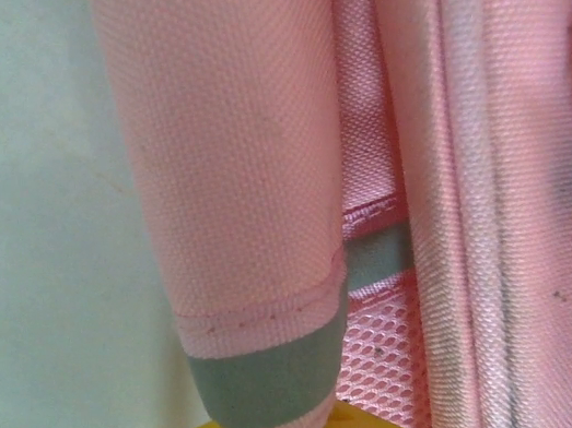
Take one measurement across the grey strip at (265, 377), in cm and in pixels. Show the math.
Physical size ≈ 2.3 cm
Edges: (204, 405), (341, 343)
Size in the image = sqrt((341 - 204)^2 + (405 - 343)^2) = 150 px
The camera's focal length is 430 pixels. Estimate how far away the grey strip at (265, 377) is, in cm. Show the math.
Depth = focal length * physical size / size in the image = 430 * 2.3 / 150 = 6.6 cm
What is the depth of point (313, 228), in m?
0.06
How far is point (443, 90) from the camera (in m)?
0.08
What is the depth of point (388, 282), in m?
0.10
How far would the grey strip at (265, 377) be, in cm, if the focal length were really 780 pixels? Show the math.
Depth = focal length * physical size / size in the image = 780 * 2.3 / 150 = 12.0 cm
